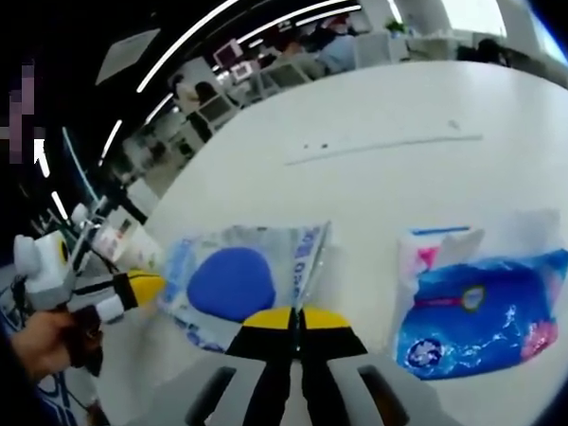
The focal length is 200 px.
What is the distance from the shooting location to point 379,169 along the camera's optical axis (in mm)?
200

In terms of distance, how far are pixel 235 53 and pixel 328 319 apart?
340.9 centimetres

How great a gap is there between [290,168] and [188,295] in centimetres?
21.1

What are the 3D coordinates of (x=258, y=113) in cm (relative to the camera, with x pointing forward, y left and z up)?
(64.1, 9.1, 35.1)

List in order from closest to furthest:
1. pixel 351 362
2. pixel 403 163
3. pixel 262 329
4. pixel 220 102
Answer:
pixel 351 362
pixel 262 329
pixel 403 163
pixel 220 102

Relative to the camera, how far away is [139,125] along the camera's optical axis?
383.4cm

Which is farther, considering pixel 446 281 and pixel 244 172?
pixel 244 172

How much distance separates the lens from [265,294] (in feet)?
0.49

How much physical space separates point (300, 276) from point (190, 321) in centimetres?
13.3

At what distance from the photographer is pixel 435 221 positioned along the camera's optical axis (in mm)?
130

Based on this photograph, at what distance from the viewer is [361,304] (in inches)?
4.82

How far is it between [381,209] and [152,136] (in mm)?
5573

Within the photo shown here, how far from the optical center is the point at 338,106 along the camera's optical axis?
0.37 metres

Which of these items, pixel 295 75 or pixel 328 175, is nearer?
pixel 328 175

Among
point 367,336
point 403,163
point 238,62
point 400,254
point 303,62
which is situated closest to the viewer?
point 367,336

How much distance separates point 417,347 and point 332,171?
0.665ft

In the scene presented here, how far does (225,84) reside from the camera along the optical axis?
3036 millimetres

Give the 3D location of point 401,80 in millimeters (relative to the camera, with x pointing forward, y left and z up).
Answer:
(356, -287, 334)

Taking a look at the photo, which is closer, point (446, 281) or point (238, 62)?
point (446, 281)

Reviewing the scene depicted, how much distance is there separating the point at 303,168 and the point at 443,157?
181 mm

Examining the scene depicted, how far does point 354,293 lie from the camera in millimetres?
130

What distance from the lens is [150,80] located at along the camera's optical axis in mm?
3389

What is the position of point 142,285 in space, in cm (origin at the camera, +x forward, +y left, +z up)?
(16.7, 15.4, -7.6)
